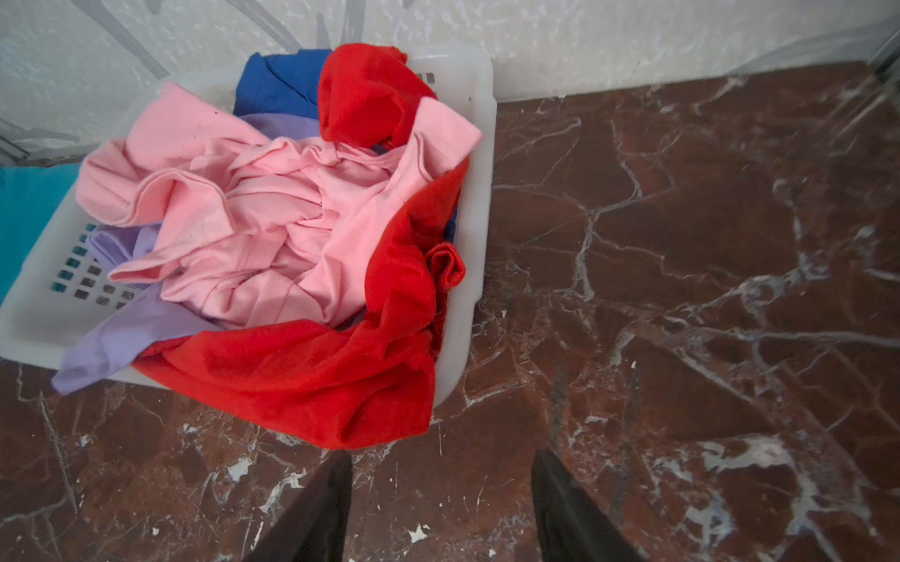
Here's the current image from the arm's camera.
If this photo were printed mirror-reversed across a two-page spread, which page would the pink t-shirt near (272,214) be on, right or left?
Right.
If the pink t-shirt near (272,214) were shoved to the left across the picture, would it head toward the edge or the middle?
The edge.
